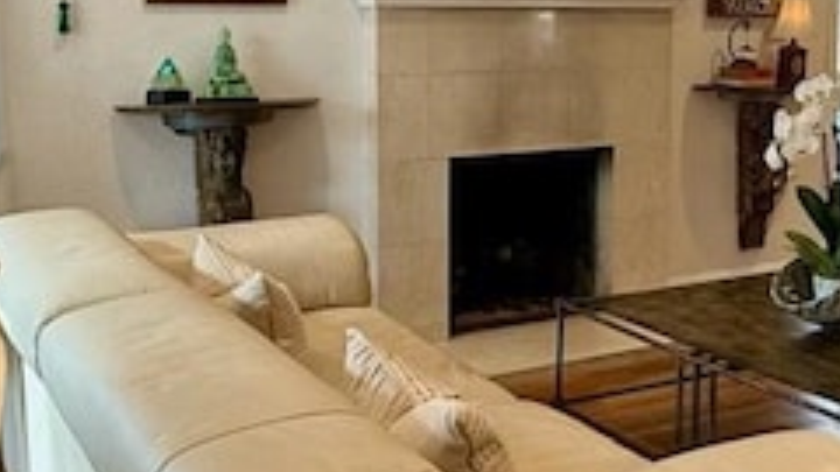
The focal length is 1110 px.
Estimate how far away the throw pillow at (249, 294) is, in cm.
219.9
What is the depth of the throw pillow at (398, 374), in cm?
173.4
